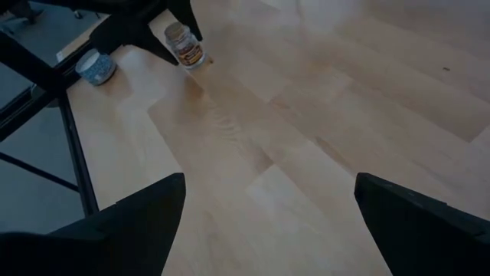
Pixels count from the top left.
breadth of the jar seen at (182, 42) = 37mm
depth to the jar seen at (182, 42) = 357mm
